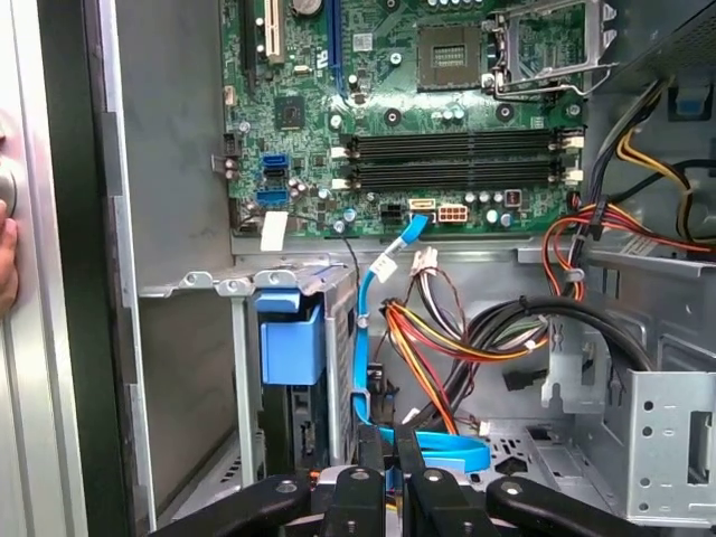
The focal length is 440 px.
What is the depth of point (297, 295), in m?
0.180
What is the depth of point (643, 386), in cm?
16.2
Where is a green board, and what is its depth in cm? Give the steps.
Position in the image: (382, 33)
Opposite edges: (226, 119), (581, 119)
Size in the image = 581 - 226 = 355 px
Actual size ≈ 24.2 cm
Depth = focal length * actual size / size in the image = 440 * 24.2 / 355 = 30.0 cm
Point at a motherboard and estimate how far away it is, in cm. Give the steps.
Position in the image: (369, 122)
Opposite edges: (226, 119), (582, 119)
Size in the image = 582 - 226 = 356 px
Actual size ≈ 24.3 cm
Depth = focal length * actual size / size in the image = 440 * 24.3 / 356 = 30.0 cm
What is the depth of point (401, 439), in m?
0.143
